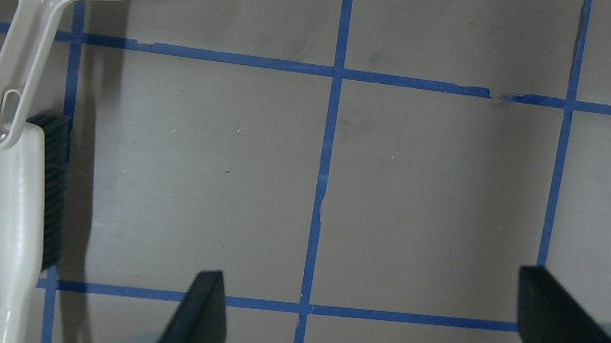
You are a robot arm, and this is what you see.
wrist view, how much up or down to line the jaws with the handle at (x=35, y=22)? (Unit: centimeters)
10.3 up
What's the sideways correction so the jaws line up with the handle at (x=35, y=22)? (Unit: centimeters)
24.7 left
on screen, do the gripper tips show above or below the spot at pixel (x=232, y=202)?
below
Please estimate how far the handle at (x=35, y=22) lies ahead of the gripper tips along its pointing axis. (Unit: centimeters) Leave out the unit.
22.6
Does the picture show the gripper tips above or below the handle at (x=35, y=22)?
below
